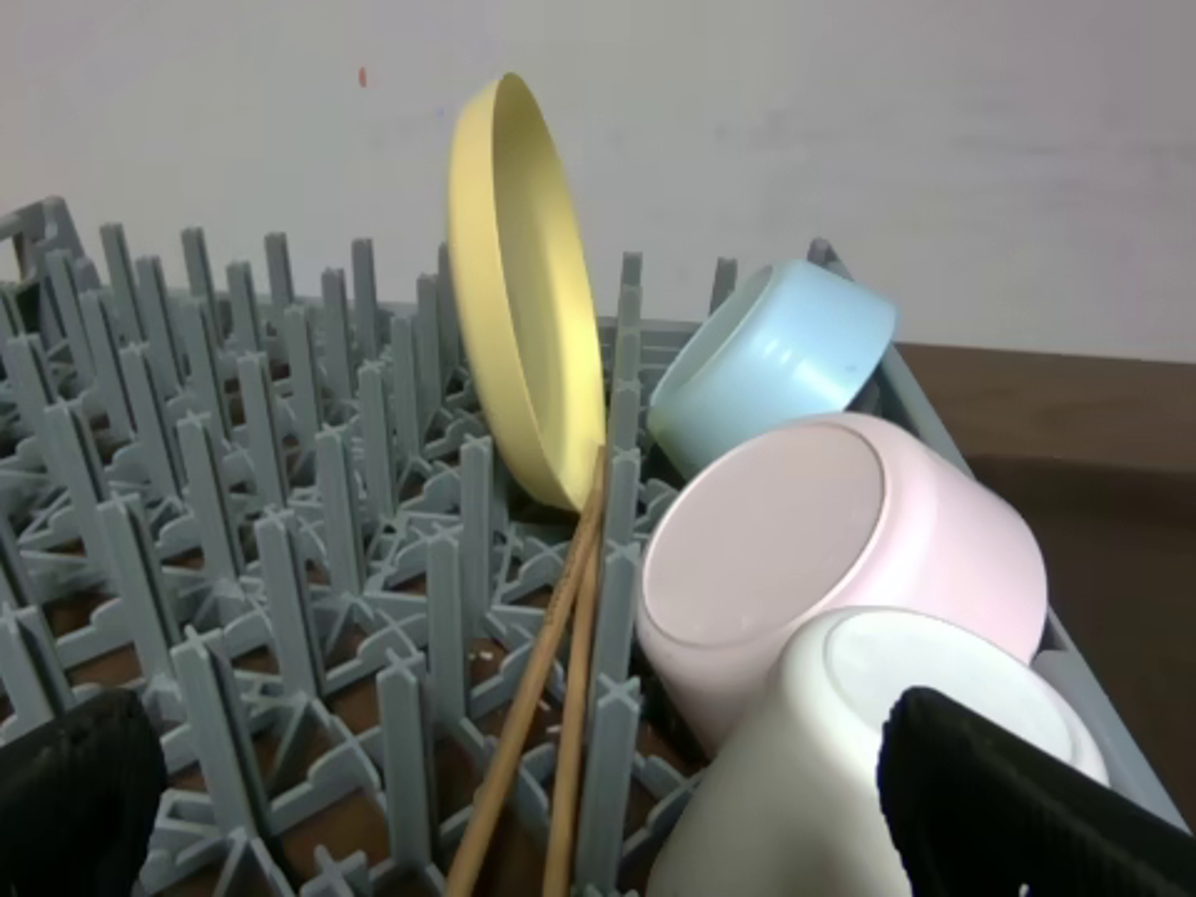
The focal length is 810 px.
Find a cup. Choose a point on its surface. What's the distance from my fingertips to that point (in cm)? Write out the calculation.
Where the fingertips would meet: at (500, 737), depth ≈ 9.5 cm
Cup: at (778, 362), depth ≈ 30.9 cm
Ahead = object depth - fingertip depth = 30.9 - 9.5 = 21.4 cm
Right of the fingertips ≈ 10.4 cm
Down from the fingertips ≈ -6.7 cm
Total distance = √(ahead² + right² + down²) = √(21.4² + 10.4² + (-6.7)²) = 24.7 cm
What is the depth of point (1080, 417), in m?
0.50
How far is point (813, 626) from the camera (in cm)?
16.5
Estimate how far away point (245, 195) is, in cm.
60.7
